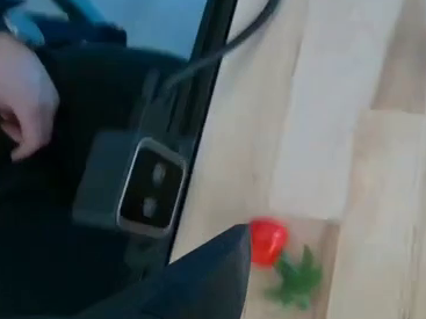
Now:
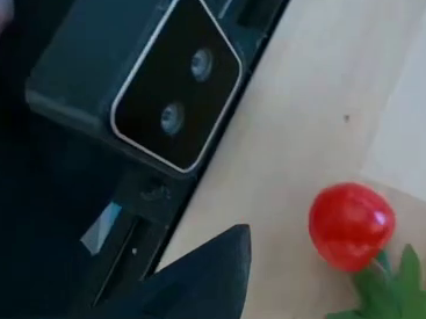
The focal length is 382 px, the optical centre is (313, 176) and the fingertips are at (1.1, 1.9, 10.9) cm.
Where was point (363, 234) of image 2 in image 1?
[268, 245]
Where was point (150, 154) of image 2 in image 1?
[141, 228]
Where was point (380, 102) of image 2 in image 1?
[272, 163]
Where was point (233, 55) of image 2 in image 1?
[176, 164]
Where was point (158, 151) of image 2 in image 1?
[145, 225]
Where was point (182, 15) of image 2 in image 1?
[143, 154]
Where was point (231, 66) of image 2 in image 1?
[176, 171]
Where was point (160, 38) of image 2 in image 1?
[134, 168]
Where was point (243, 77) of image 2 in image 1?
[187, 169]
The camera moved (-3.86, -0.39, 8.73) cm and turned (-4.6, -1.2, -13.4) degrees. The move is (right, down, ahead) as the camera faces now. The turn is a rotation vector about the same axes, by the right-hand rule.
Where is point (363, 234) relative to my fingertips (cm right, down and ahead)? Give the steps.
In image 1: (268, 245)
Lens distortion: small
Without the rotation = (268, 245) rotated by (4.6, 1.2, 13.4) degrees = (265, 203)
Shift in x = 265 - 363 = -98 px
Pixels from centre = 265 - 313 = -48 px
Depth = (focal length * move right - pixels from centre * move ahead) / shift = (382 * (-3.86) - (-48) * 8.73) / (-98) = (-1474.52 - (-419.04)) / (-98) = -1055.48 / (-98) = 10.8 cm
Right of the camera = (x - centre x) * depth / focal length = (363 - 313) * 10.8 / 382 = 1.4 cm
Down from the camera = (y - centre y) * depth / focal length = (234 - 176) * 10.8 / 382 = 1.6 cm
From the fingertips = (right, down, depth) - fingertips = (1.4, 1.6, 10.8) - (1.1, 1.9, 10.9) = (0.3, -0.3, -0.1) cm
Between the fingers? yes
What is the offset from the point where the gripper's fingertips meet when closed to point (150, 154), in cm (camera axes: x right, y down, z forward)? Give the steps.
In image 1: (141, 228)
Lens distortion: small
Without the rotation = (141, 228) rotated by (4.6, 1.2, 13.4) degrees = (147, 157)
Shift in x = 147 - 150 = -3 px, too small to triangulate
Estimated depth ≈ 10.0 cm
Right of the camera = (x - centre x) * depth / focal length = (150 - 313) * 10.0 / 382 = -4.3 cm
Down from the camera = (y - centre y) * depth / focal length = (154 - 176) * 10.0 / 382 = -0.6 cm
From the fingertips = (right, down, depth) - fingertips = (-4.3, -0.6, 10.0) - (1.1, 1.9, 10.9) = (-5.4, -2.5, -0.9) cm
Between the fingers? no
